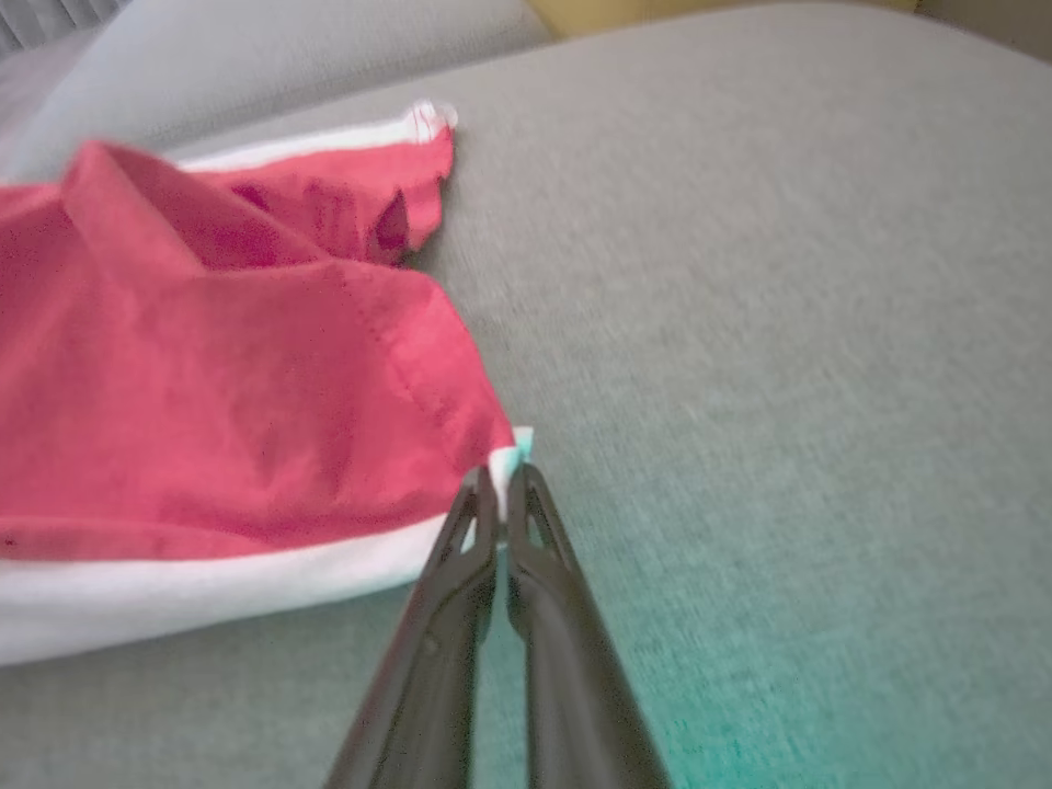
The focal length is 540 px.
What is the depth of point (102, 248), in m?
0.11
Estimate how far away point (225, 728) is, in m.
0.11
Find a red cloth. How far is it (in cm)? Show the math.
Position in the image: (126, 374)
Edges: (140, 153), (154, 558)
Size in pixels = √((154 − 140)² + (558 − 153)²) = 405 px
True size ≈ 8.7 cm
Distance = focal length × true size / size in pixels = 540 × 8.7 / 405 = 11.6 cm
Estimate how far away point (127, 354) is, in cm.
11.6
